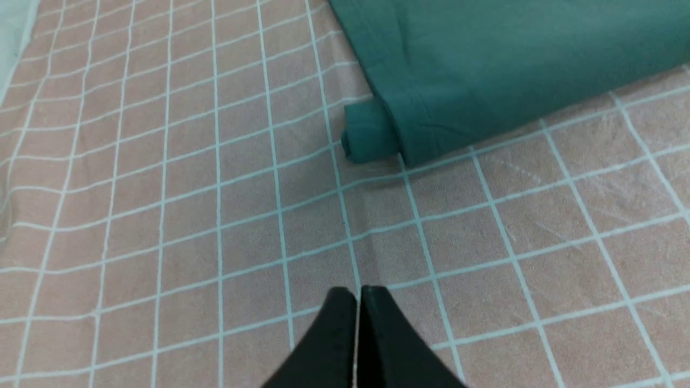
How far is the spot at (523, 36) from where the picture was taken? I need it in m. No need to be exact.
0.36 metres
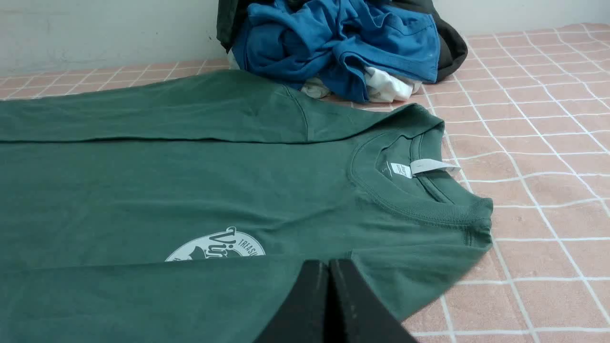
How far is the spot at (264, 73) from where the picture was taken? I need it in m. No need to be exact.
0.56 metres
